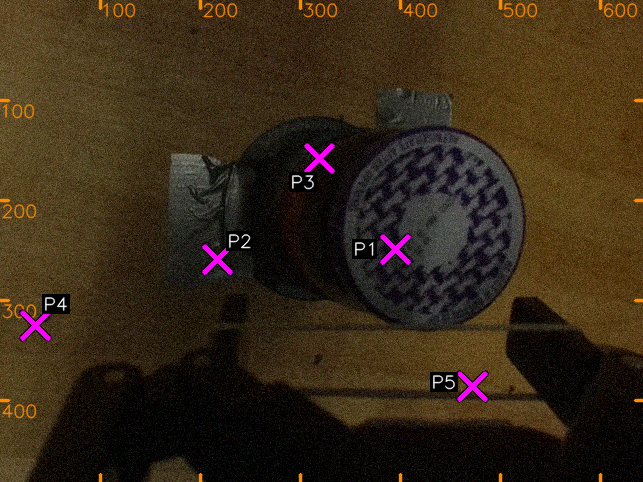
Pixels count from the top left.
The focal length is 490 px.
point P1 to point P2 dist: 151 mm
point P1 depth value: 144 mm
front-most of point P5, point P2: point P2
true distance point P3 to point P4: 182 mm
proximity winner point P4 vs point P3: point P3
